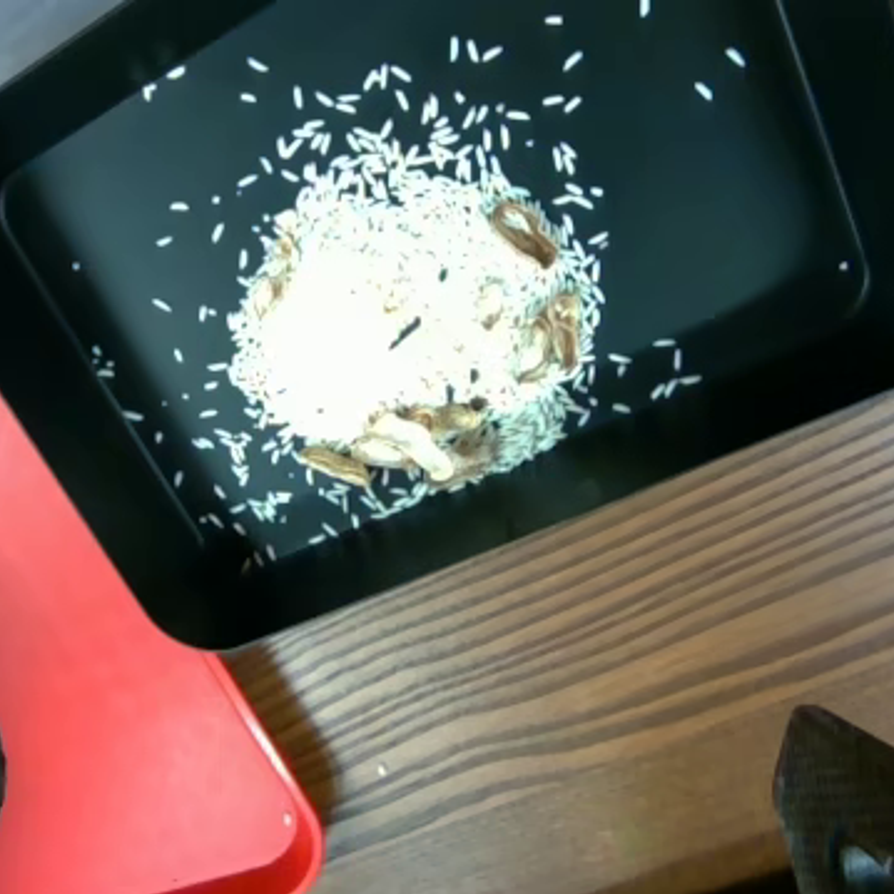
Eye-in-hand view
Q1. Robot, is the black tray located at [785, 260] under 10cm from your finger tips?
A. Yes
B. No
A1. B. No

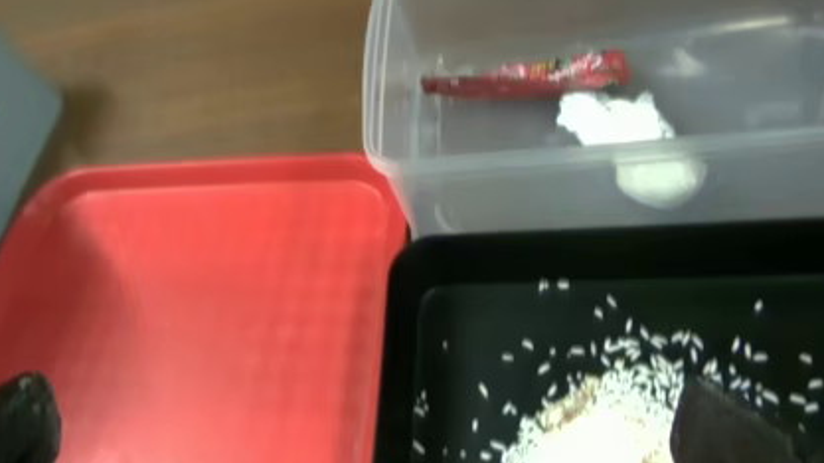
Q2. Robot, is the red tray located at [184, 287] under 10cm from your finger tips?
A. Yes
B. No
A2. B. No

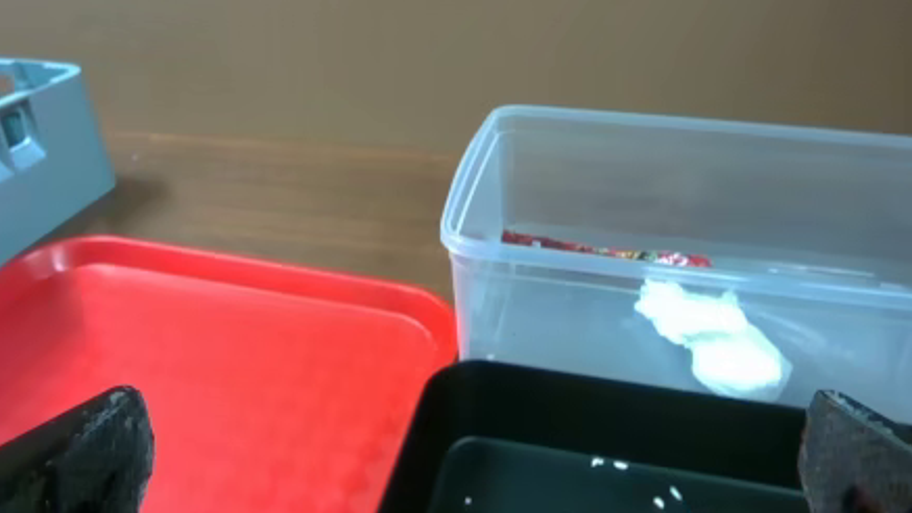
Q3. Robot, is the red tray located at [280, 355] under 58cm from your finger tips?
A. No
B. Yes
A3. B. Yes

